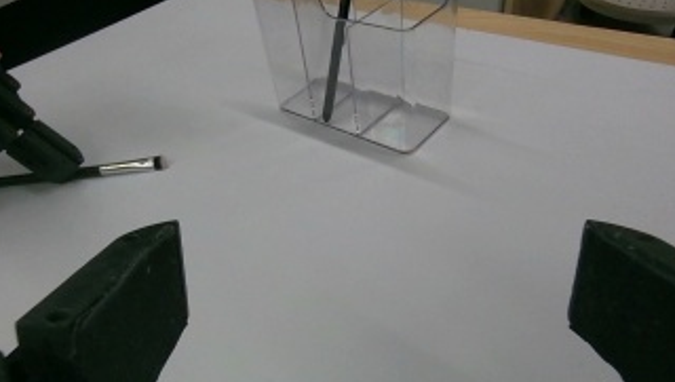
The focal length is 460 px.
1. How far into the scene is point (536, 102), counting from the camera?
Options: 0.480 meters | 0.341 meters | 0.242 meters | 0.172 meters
0.341 meters
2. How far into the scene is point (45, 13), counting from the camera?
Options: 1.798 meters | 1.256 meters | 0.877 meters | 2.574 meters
1.256 meters
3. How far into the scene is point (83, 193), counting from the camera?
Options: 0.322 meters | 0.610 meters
0.322 meters
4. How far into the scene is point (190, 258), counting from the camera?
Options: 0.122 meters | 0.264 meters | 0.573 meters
0.264 meters
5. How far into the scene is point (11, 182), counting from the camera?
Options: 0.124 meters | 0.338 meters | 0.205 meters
0.338 meters
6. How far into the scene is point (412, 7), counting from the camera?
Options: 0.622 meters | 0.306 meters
0.306 meters
